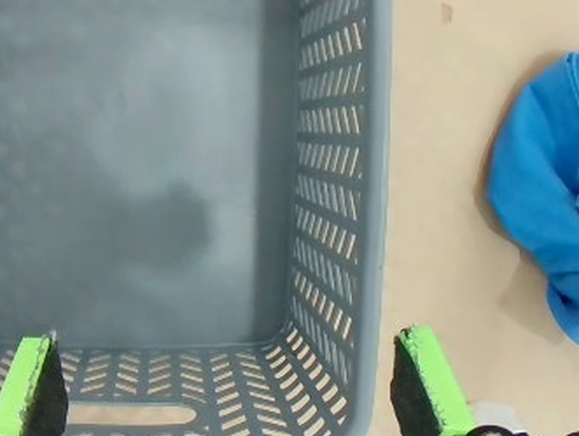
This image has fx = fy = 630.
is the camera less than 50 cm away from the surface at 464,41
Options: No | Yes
Yes

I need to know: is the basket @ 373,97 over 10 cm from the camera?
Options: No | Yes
Yes

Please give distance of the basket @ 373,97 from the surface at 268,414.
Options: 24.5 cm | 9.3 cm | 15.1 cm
15.1 cm

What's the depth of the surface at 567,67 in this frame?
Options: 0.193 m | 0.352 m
0.352 m

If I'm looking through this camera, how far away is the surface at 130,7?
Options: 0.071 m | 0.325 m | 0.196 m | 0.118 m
0.325 m

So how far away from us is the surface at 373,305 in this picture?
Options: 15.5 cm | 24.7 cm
24.7 cm

